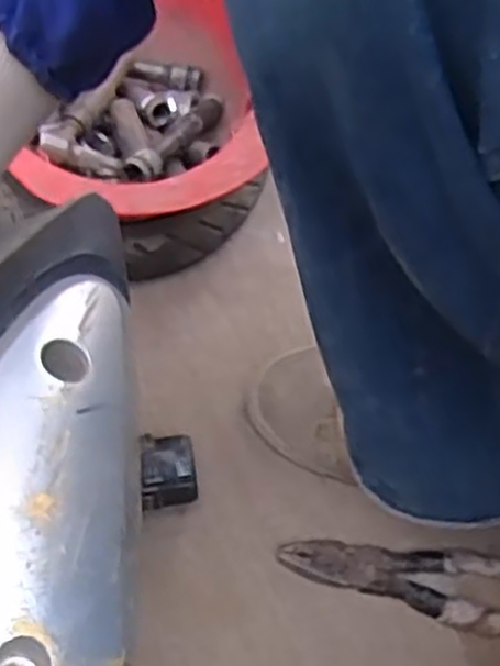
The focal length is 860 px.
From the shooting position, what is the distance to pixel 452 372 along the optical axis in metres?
0.440

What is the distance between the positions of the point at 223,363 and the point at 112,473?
27.0cm

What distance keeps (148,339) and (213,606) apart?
203 mm

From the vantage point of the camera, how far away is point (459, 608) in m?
0.552

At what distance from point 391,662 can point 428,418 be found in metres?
0.195

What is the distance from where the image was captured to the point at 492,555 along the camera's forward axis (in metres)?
0.578

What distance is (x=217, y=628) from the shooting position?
54.6 centimetres

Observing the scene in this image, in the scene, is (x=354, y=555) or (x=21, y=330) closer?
(x=21, y=330)

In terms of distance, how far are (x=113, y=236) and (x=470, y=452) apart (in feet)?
0.736

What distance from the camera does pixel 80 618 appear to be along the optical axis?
1.088 ft

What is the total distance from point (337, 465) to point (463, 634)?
13.0 cm

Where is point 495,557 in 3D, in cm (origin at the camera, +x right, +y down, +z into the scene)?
(15.7, 14.7, 57.5)

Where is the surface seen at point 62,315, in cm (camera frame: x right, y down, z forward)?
(-9.2, -0.8, 40.9)

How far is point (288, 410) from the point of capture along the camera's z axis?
0.597 meters

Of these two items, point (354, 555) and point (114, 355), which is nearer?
point (114, 355)

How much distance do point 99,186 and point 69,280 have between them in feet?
0.464

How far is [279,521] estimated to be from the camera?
593 mm

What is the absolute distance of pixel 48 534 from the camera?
33.9 cm

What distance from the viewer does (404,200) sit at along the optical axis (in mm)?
303

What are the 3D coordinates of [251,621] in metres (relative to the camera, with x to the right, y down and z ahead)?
(-0.001, 0.187, 0.552)
